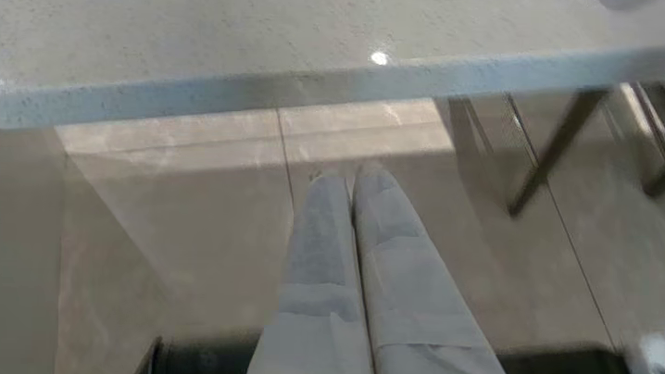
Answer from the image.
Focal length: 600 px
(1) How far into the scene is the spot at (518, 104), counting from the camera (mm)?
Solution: 1567
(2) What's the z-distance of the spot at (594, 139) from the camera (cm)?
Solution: 154.2
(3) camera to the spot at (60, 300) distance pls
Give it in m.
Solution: 1.213
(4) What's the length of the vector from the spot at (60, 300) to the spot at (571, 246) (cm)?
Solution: 112.3
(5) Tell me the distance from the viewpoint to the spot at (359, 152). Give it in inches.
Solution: 57.4
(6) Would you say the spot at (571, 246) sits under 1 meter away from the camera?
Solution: no
